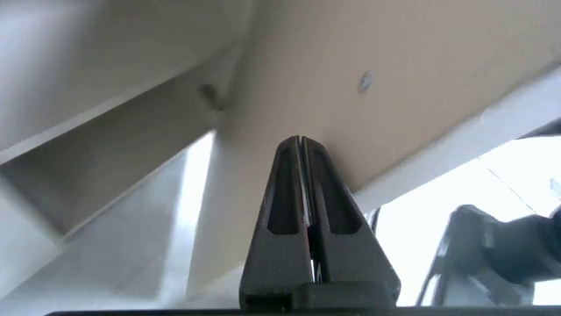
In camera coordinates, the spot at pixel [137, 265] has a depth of 638 millimetres.
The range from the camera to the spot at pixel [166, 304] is 638 millimetres.
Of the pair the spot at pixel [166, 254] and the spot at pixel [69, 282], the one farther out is the spot at pixel [166, 254].
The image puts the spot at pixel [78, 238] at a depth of 621 millimetres.
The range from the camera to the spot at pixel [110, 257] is 627 millimetres.
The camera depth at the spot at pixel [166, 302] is 638 millimetres.
